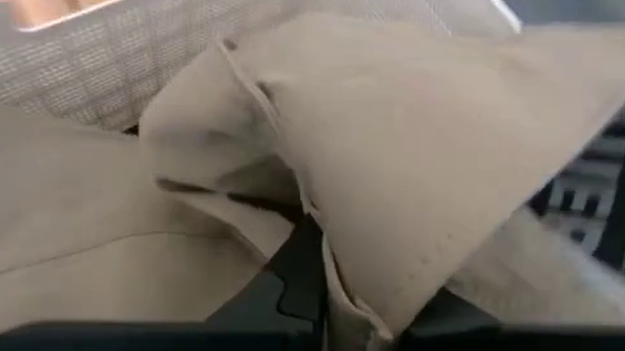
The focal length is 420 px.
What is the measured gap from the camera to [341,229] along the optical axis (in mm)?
83

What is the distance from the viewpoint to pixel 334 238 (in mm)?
85

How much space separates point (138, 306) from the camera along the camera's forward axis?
193 mm

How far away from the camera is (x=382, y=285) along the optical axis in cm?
7.1

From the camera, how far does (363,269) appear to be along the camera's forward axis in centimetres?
7.9

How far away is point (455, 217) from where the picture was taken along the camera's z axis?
0.229 ft

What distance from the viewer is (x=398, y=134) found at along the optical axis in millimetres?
82

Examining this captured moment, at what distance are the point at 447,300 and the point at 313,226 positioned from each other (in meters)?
0.04

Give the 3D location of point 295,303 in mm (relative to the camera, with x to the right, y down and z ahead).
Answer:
(-3, 20, 65)

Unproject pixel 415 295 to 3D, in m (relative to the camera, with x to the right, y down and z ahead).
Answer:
(0.016, 0.019, 0.066)

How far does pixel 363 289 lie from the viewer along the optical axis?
76mm

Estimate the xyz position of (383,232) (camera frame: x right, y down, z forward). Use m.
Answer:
(0.012, 0.010, 0.074)

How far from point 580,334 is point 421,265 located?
0.03 metres

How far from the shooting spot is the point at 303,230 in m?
0.10
